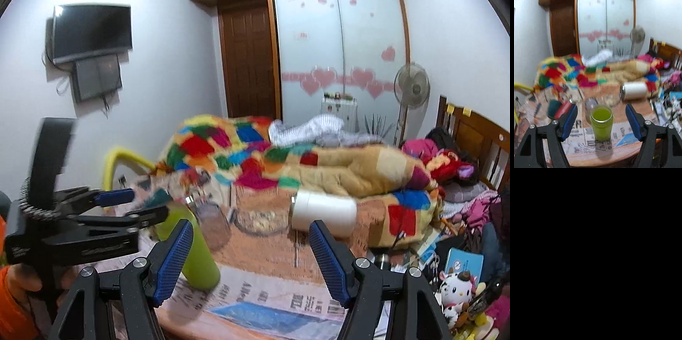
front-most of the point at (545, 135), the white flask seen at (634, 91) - The point at (545, 135)
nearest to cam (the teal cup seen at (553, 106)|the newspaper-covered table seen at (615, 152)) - The newspaper-covered table
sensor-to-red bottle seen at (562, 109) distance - 14 in
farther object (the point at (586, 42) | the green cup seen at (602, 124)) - The point at (586, 42)
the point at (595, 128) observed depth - 8 in
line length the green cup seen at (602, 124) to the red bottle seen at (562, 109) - 9 in
